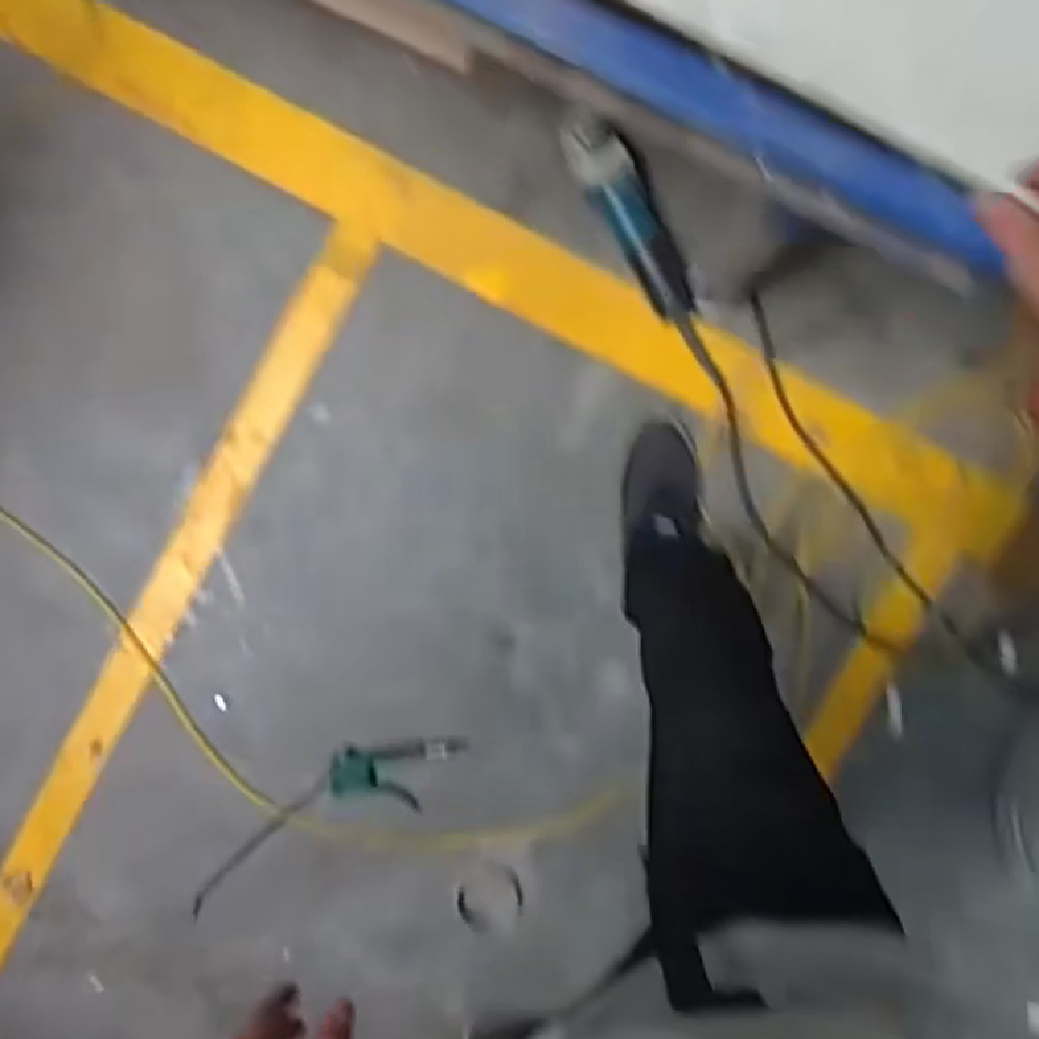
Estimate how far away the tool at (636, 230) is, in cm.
128.9
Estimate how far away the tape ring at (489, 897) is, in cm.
137.6
